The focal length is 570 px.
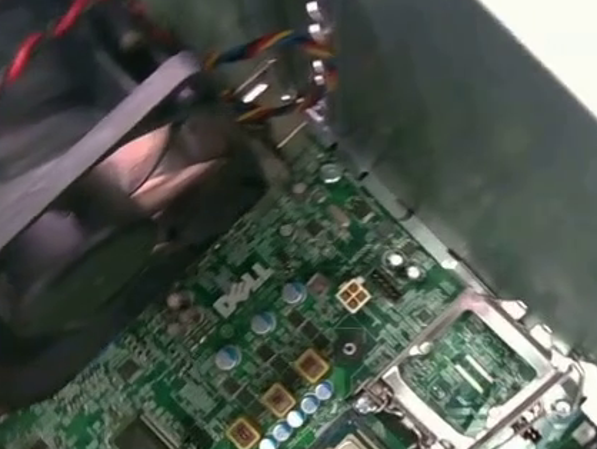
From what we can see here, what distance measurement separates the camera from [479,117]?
121 millimetres

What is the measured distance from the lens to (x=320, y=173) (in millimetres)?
232

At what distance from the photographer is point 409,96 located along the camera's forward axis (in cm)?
14.4

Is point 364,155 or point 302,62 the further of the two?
point 364,155

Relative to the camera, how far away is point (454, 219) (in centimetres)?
19.3

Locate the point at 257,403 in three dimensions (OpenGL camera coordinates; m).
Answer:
(-0.016, -0.070, -0.220)

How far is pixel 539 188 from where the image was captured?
12.1 cm

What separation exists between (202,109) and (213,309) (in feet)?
0.448

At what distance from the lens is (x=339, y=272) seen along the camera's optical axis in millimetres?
225

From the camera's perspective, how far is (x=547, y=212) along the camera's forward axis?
12.7cm

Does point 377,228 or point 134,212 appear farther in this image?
point 377,228

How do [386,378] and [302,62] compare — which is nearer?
[302,62]

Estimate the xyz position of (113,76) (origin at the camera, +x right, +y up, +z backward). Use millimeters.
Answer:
(-28, 23, -93)

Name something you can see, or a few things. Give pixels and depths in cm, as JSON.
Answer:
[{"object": "motherboard", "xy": [177, 392], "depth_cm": 22.2}]

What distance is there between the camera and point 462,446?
0.210 m

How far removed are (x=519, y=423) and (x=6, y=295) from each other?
0.184 metres

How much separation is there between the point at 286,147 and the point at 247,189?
5.1 centimetres

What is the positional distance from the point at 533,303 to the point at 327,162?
3.83 inches
